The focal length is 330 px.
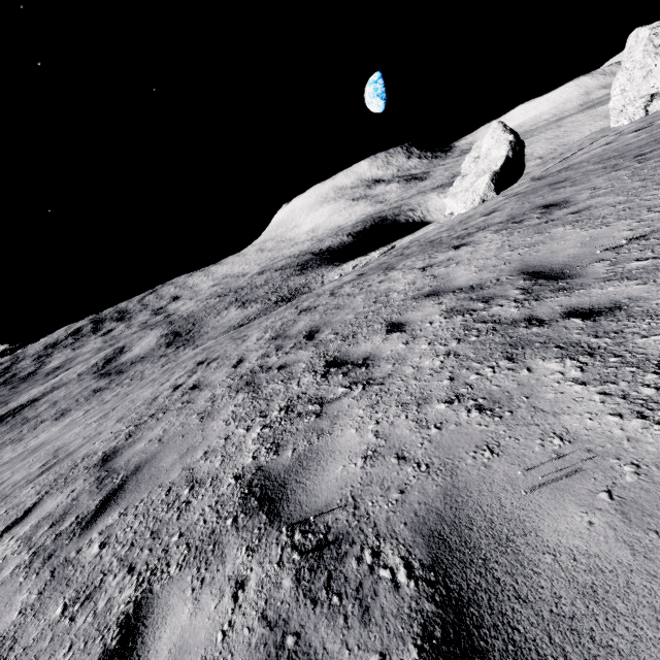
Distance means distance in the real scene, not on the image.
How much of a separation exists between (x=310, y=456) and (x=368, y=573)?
3.94ft

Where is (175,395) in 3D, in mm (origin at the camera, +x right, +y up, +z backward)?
(-3396, -1443, -7270)

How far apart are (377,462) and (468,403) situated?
82cm

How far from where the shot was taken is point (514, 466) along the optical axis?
1.82 metres

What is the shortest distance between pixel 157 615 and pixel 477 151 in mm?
35603

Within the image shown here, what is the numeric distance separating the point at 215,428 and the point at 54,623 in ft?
7.34

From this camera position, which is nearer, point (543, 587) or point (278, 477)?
point (543, 587)

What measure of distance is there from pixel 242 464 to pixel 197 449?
1162 millimetres

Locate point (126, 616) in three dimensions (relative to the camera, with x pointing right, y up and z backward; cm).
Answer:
(-129, -181, -208)

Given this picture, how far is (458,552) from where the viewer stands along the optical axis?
1537 mm

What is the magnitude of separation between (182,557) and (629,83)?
35287mm

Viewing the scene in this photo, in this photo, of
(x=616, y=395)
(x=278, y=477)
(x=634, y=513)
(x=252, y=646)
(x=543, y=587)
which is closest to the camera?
(x=543, y=587)

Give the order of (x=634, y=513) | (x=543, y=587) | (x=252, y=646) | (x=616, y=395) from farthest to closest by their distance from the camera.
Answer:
1. (x=616, y=395)
2. (x=252, y=646)
3. (x=634, y=513)
4. (x=543, y=587)

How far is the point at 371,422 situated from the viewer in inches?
111

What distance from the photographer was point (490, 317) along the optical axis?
12.1 feet

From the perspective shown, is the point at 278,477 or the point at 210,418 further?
the point at 210,418

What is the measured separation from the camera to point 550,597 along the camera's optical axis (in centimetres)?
124

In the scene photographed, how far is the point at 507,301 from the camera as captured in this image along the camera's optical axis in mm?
3855

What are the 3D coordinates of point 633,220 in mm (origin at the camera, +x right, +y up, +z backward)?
(3994, 1444, -4340)

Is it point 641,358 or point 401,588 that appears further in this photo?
point 641,358

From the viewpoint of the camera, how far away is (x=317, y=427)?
317 cm

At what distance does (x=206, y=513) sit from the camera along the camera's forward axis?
2.71 meters

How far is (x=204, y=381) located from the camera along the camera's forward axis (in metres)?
7.32
